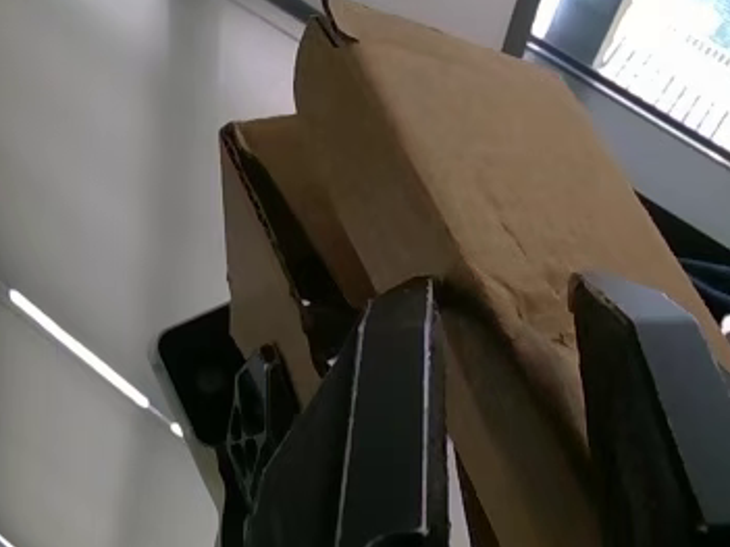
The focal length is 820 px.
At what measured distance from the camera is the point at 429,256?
4.23 inches

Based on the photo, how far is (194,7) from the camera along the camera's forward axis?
3.628 feet

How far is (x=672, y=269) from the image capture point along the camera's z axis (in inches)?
5.72

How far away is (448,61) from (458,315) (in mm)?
50

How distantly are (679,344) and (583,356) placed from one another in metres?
0.015

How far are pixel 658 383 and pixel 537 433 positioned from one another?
0.027 m

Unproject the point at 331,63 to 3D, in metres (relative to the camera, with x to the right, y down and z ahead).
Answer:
(-0.005, -0.030, 0.118)

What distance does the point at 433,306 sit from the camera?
87 mm

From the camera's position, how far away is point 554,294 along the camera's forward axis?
0.107 meters

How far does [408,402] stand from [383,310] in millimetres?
16

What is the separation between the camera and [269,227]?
0.491 feet

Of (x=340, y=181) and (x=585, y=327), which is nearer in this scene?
(x=585, y=327)

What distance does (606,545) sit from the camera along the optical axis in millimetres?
77

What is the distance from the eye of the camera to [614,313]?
0.258 ft

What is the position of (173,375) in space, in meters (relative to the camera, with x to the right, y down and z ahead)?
(-0.055, 0.030, 0.245)

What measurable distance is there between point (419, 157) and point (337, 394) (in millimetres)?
43

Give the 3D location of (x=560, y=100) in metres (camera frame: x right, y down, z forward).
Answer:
(0.039, -0.034, 0.158)

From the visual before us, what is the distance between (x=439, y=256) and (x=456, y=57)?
4.7 cm

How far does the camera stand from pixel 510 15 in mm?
826
